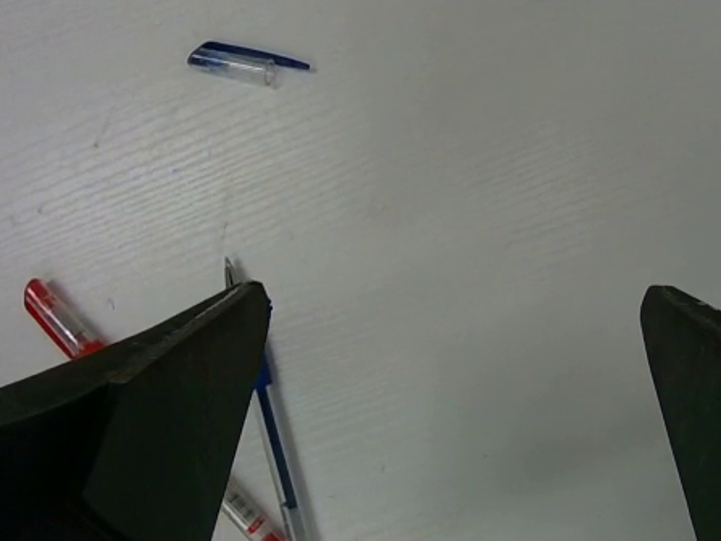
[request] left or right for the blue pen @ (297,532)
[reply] Left.
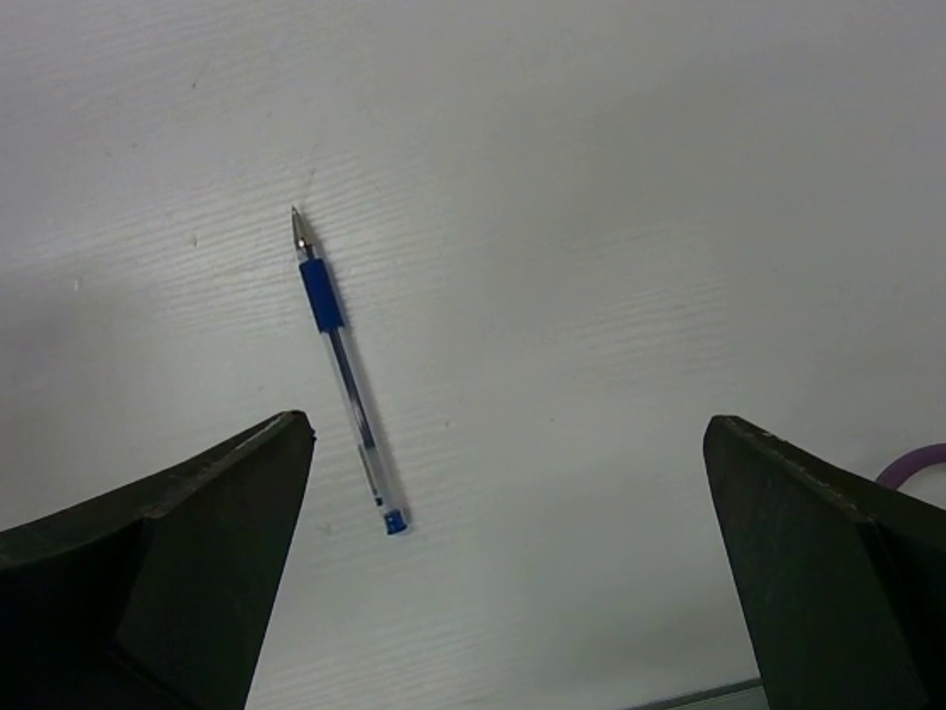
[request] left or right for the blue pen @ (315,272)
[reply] Left.
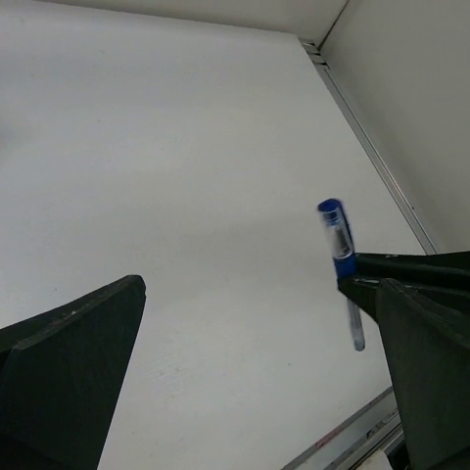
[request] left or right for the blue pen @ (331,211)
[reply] Right.
